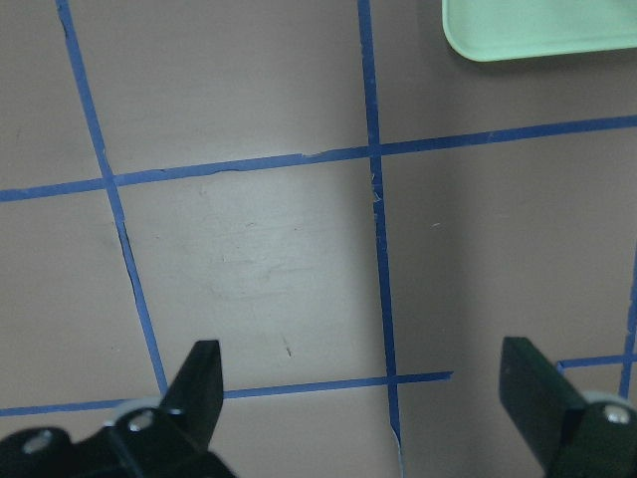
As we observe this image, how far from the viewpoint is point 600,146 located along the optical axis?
0.397 meters

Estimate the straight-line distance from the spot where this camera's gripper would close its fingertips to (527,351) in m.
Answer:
0.054

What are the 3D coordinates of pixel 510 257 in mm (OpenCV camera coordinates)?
(169, 18, 430)

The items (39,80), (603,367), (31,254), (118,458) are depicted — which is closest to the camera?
(118,458)

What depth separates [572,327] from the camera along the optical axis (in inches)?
17.84

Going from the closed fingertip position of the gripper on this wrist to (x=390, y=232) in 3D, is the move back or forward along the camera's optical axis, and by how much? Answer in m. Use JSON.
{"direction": "forward", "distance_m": 0.265}

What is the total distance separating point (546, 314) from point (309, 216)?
0.815 ft

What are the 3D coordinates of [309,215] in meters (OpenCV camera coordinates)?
(-0.016, -0.020, 0.420)

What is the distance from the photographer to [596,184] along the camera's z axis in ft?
1.337

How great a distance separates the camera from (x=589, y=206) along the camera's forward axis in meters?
0.414

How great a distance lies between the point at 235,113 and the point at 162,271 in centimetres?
16.4

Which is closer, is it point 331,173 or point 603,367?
point 331,173

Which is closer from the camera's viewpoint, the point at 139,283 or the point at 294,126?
the point at 294,126

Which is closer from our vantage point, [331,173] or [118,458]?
[118,458]

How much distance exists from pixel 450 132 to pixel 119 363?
0.391 meters

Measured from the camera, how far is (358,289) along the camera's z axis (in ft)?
1.453

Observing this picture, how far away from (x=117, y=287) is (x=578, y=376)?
466mm

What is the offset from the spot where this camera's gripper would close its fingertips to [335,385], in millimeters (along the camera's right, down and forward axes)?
(-2, 114, 319)

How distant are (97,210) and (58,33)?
14.8 cm

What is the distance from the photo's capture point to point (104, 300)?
45.0cm

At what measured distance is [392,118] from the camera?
39.1 centimetres

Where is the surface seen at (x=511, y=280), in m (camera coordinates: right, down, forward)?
(0.173, 0.040, 0.438)

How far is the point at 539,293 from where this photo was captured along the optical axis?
0.442 metres

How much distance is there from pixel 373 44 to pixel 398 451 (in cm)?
41.2

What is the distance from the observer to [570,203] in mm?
413

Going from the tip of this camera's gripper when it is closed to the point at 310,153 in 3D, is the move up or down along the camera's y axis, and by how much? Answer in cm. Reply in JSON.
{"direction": "up", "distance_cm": 11.1}

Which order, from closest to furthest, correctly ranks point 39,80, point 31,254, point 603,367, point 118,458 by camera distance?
point 118,458 → point 39,80 → point 31,254 → point 603,367
